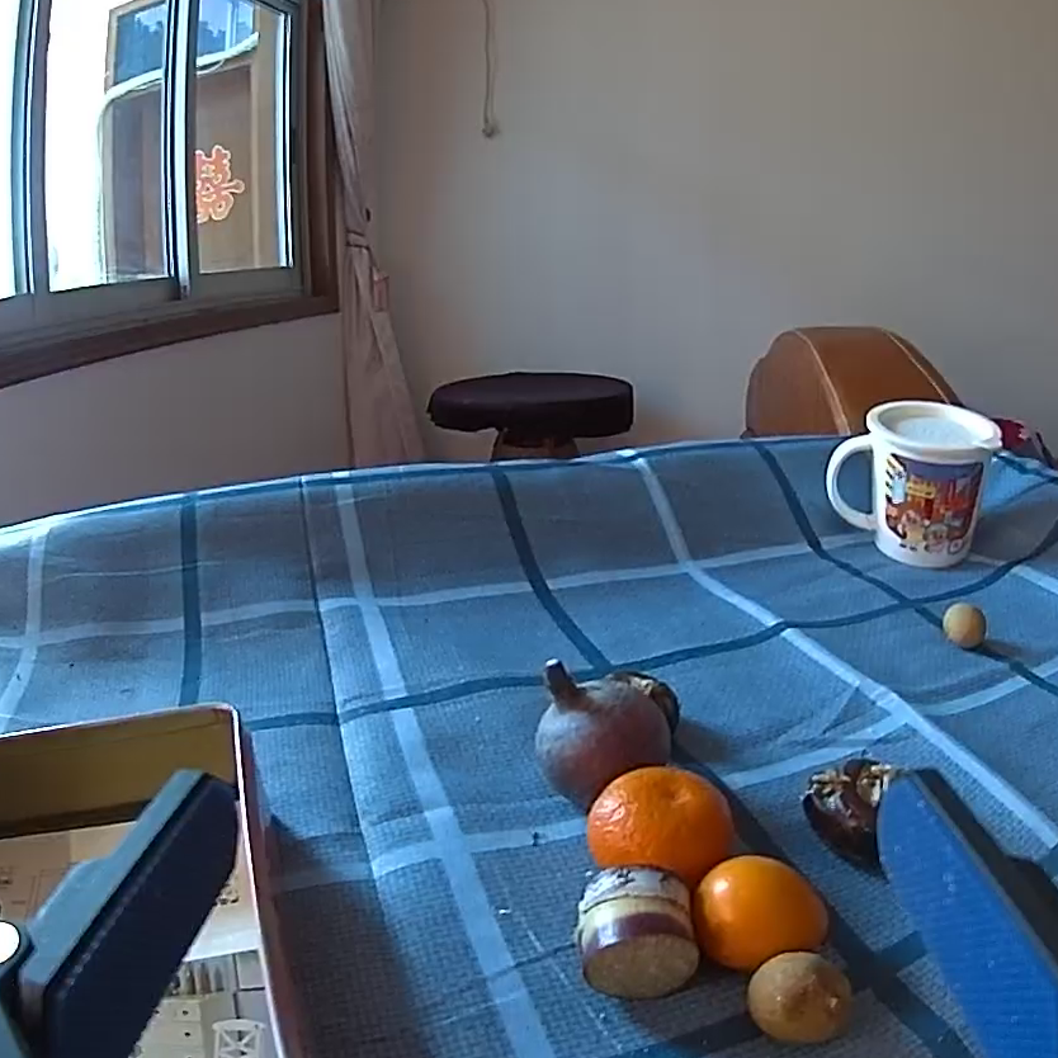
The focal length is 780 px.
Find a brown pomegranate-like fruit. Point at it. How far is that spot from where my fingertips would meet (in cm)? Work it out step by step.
Where the fingertips would meet: at (553, 757), depth ~ 13.1 cm
Brown pomegranate-like fruit: at (600, 735), depth ~ 26.8 cm
Ahead = object depth - fingertip depth = 26.8 - 13.1 = 13.7 cm
Right of the fingertips ~ 1.6 cm
Down from the fingertips ~ 2.9 cm
Total distance = sqrt(ahead**2 + right**2 + down**2) = sqrt(13.7**2 + 1.6**2 + 2.9**2) = 14.1 cm
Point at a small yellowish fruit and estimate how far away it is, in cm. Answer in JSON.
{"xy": [797, 997], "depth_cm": 17.3}
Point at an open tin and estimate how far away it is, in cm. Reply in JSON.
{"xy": [71, 779], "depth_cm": 25.0}
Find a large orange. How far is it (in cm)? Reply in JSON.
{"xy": [661, 823], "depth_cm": 22.9}
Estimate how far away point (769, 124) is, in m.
2.200
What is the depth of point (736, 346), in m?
2.490
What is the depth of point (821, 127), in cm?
216.7
